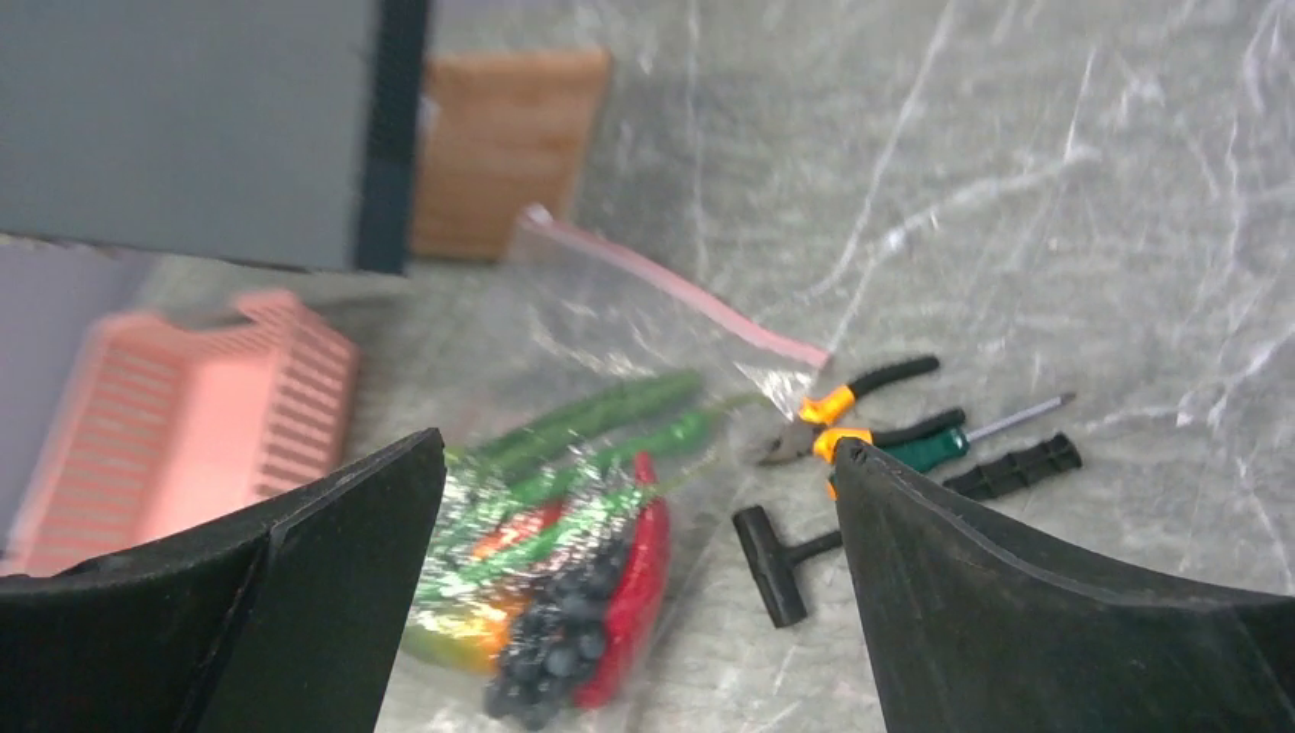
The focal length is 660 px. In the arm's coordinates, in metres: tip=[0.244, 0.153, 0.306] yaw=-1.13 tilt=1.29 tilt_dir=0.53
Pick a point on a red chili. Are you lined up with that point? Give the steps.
Red chili: at (636, 602)
Where the gripper would land if lowered vertically: (791, 573)
Error right in the picture: about -0.085 m
Error up in the picture: about -0.017 m
Picture right, in the arm's axes = (cos(yaw), sin(yaw)) = (cos(-1.13), sin(-1.13)) = (0.427, -0.904)
Picture up, in the arm's axes = (-sin(yaw), cos(yaw)) = (0.904, 0.427)
Move = error right * picture right + error up * picture up = -0.085 * (0.427, -0.904) + (-0.017) * (0.904, 0.427) = (-0.052, 0.070) m
Target = tip + move = (0.244, 0.153) + (-0.052, 0.070) = (0.192, 0.223) m
Length of the move = sqrt((-0.052)^2 + 0.070^2) = 0.087 m
Lined up (within 0.02 m)? 0.087 >= 0.02, so no
